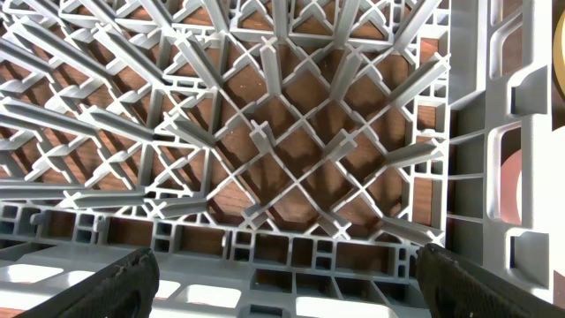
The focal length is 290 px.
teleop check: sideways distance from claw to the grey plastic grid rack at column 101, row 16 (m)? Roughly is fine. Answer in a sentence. Taken left-right from the claw, the grey plastic grid rack at column 101, row 16 is located 0.16 m to the left.
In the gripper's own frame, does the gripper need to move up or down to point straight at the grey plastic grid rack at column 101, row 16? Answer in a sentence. In the end effector's frame, the vertical direction toward the grey plastic grid rack at column 101, row 16 is up.
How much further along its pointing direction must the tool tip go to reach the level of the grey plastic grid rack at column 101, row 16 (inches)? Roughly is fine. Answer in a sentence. The approach depth from the fingertips to the grey plastic grid rack at column 101, row 16 is about 8 in.
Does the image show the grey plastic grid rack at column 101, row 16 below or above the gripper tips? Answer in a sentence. In the image, the grey plastic grid rack at column 101, row 16 is above the gripper tips.
